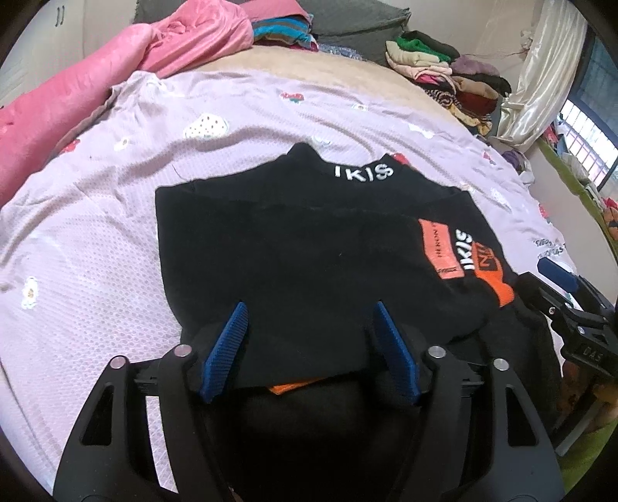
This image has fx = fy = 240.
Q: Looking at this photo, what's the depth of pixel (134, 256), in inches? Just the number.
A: 6.0
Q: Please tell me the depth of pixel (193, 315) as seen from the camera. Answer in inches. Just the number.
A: 5.1
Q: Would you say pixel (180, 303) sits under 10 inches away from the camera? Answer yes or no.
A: Yes.
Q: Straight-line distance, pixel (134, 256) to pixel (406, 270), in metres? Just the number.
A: 0.222
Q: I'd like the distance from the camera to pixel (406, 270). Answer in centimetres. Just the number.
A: 18.5
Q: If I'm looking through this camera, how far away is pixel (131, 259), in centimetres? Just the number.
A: 15.2
